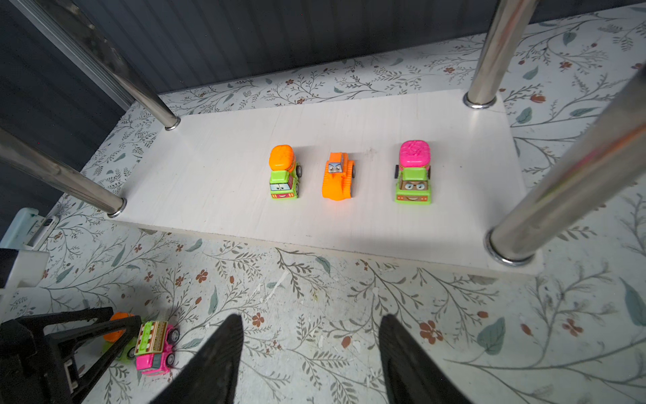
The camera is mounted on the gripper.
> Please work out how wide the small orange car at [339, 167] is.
About 2.7 cm
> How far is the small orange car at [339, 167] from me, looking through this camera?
About 21.7 cm
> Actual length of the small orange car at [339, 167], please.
About 4.4 cm
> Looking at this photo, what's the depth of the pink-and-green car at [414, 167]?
About 19.4 cm
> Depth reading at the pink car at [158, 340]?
About 25.3 cm
